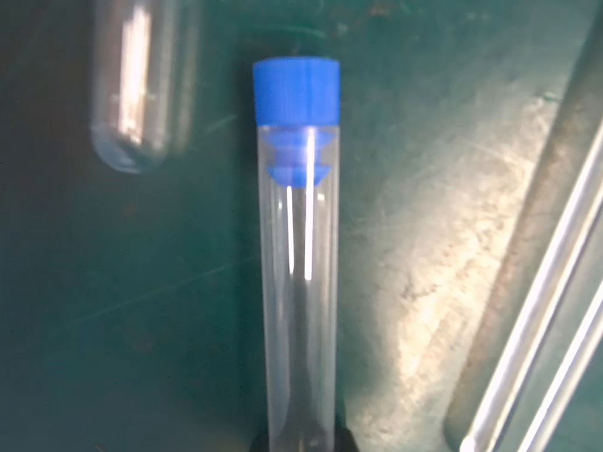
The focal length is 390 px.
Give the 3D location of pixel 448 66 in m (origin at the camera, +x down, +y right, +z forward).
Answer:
(-0.030, 0.029, 0.075)

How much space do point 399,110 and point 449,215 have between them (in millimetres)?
24

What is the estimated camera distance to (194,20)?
0.07m

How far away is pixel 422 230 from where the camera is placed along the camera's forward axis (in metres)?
0.09

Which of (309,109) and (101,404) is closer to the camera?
(309,109)

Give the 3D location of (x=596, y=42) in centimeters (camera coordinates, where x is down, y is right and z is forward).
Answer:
(-3.4, 5.8, 7.4)

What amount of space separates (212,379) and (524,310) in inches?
2.90

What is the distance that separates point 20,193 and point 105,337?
0.112ft

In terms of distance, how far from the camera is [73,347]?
90 millimetres

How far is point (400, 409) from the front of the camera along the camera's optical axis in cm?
9.7

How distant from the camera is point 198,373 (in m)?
0.09

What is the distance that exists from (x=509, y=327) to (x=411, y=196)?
38mm

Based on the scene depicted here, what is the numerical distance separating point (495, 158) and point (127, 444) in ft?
0.35

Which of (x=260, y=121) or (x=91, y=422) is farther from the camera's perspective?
(x=91, y=422)

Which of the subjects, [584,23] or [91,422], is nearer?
[584,23]

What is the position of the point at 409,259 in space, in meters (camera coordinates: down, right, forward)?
(0.007, 0.024, 0.086)

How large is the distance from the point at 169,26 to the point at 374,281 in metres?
0.06

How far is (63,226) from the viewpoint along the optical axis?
0.271ft

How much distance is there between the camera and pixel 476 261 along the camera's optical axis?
0.09 meters

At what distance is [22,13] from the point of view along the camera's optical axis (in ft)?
0.23

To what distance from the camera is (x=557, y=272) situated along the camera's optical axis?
0.09 meters
